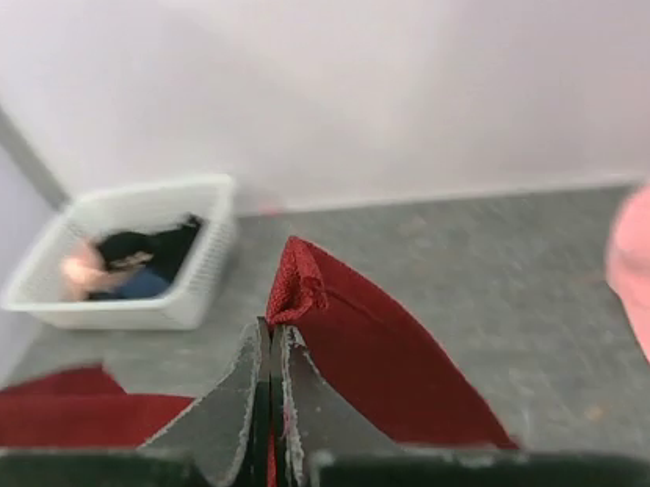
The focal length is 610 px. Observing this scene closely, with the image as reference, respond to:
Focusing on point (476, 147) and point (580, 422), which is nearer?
point (580, 422)

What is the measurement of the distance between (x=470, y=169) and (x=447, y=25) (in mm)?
216

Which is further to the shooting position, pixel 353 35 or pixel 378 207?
pixel 378 207

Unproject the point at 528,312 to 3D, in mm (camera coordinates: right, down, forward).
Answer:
(231, 79, 712)

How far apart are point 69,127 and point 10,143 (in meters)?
0.120

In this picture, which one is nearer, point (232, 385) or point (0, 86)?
point (232, 385)

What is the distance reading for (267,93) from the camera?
0.862 metres

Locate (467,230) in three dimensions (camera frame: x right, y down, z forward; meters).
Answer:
(0.190, -0.017, 0.836)

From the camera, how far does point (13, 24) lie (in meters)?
0.883

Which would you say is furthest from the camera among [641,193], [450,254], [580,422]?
[450,254]

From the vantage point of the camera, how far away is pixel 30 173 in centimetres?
107.5

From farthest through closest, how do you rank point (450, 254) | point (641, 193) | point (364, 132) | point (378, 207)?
point (378, 207) → point (364, 132) → point (450, 254) → point (641, 193)

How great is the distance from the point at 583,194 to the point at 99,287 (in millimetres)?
712

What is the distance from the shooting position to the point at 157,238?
992 mm

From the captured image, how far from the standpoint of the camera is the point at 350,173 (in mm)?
928

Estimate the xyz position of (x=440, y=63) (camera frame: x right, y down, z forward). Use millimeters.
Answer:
(141, -221, 765)

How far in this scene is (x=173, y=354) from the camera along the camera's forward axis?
0.849m

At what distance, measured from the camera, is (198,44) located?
2.731ft

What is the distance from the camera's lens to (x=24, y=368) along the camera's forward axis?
0.935 meters

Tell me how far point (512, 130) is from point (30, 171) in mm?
820

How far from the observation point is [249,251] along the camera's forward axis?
3.141 feet

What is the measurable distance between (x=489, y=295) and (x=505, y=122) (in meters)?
0.226

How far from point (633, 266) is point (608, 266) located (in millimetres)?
51
